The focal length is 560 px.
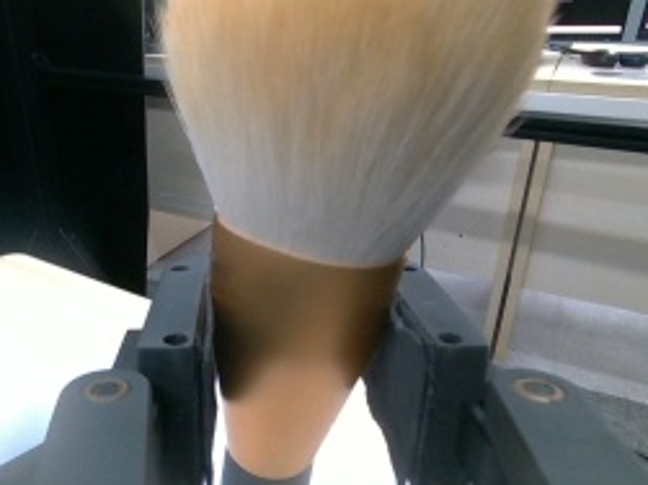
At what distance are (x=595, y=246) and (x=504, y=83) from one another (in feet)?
4.56

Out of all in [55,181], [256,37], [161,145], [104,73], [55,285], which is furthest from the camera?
[161,145]

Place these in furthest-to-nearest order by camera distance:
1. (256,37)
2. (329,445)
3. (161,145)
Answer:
(161,145) → (329,445) → (256,37)

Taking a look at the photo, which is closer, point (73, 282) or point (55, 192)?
point (73, 282)

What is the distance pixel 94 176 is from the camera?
4.464 ft

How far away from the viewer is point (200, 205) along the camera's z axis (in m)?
1.73

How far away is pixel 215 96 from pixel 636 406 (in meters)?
1.66

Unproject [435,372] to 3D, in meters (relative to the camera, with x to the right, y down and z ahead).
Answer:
(0.014, 0.017, 0.075)

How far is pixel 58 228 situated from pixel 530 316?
1.29m

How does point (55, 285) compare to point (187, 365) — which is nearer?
point (187, 365)

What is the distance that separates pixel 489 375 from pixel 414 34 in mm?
44

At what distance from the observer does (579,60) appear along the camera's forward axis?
1443 millimetres

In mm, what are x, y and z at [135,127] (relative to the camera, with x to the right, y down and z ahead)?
(-446, -272, 1287)

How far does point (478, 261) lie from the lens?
57.17 inches

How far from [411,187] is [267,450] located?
0.06 meters

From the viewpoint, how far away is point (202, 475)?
78 mm

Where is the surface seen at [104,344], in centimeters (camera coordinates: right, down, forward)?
(-18.1, 8.4, 44.1)

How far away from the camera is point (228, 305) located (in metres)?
0.09

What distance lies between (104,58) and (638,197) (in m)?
1.20

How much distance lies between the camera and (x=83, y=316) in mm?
509

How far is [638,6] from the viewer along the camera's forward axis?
58.19 inches

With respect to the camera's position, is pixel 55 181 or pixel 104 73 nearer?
pixel 104 73

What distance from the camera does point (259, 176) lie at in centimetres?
7.2
